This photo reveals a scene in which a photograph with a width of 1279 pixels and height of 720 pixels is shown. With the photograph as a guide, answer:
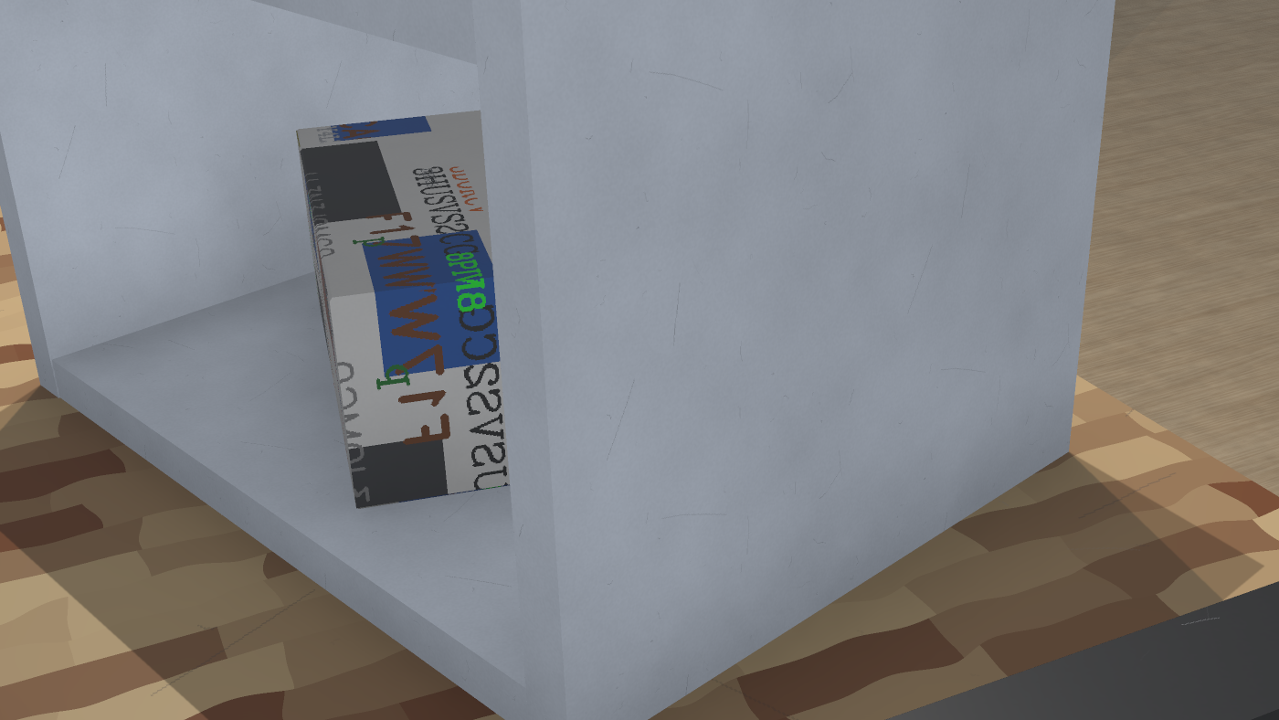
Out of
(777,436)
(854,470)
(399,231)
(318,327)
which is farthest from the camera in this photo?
(318,327)

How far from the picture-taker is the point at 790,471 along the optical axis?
0.38m

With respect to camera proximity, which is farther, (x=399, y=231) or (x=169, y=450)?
(x=169, y=450)

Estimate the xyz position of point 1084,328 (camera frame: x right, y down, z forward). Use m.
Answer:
(0.715, -0.051, 2.505)

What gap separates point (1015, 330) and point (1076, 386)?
94 mm

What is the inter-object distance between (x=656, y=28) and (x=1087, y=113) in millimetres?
171

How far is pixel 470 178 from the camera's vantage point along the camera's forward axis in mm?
487

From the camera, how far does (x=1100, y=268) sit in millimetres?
2722

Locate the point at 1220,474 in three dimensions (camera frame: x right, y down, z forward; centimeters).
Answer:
(17.3, 3.4, 46.5)

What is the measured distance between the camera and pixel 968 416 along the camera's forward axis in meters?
0.43

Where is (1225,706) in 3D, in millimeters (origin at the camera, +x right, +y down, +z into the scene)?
(71, 42, 189)

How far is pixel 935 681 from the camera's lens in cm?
38.2

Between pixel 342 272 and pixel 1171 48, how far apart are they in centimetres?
390.4

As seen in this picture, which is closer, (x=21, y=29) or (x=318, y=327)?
(x=21, y=29)

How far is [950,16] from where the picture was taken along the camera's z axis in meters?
0.37

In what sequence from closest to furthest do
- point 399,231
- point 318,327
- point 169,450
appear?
point 399,231 < point 169,450 < point 318,327

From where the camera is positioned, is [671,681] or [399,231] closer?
[671,681]

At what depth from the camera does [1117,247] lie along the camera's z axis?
9.202ft

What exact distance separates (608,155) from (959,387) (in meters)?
0.16

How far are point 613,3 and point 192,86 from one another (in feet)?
0.93

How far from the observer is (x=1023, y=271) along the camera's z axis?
16.90 inches

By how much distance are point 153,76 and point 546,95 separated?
278 mm

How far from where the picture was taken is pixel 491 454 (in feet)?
1.44
